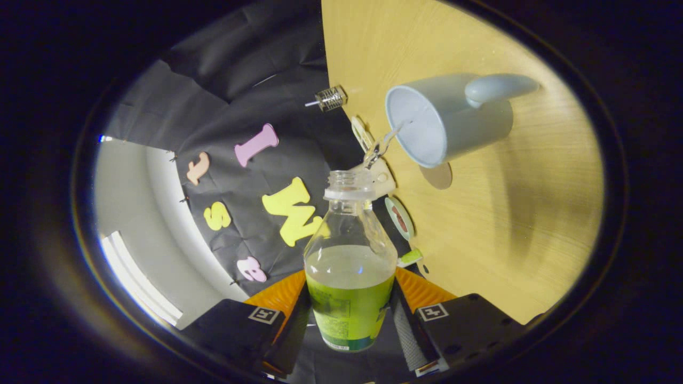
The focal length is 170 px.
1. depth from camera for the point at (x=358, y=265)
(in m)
about 0.091 m
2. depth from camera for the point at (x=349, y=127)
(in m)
about 0.759 m
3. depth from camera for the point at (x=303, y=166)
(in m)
about 0.821 m
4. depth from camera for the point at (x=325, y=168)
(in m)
about 0.820 m
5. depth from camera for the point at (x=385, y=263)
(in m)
about 0.094 m
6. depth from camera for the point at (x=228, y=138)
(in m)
about 0.779 m
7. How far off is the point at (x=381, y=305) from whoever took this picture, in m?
about 0.095 m
